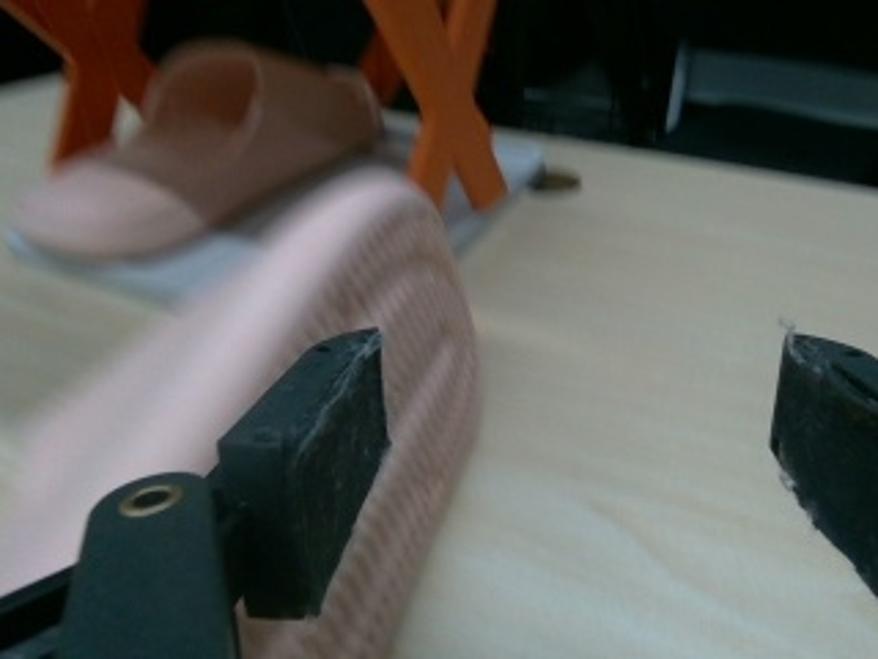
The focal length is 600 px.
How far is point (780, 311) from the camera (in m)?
0.31
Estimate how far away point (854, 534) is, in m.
0.08
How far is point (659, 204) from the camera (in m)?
0.41
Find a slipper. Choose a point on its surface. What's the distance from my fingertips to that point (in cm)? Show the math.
Where the fingertips would meet: pixel (572, 363), depth ~ 11.2 cm
Slipper: pixel (259, 116), depth ~ 35.0 cm
Ahead = object depth - fingertip depth = 35.0 - 11.2 = 23.8 cm
Right of the fingertips ~ -16.6 cm
Down from the fingertips ~ -13.2 cm
Distance = sqrt(ahead**2 + right**2 + down**2) = sqrt(23.8**2 + (-16.6)**2 + (-13.2)**2) = 31.9 cm
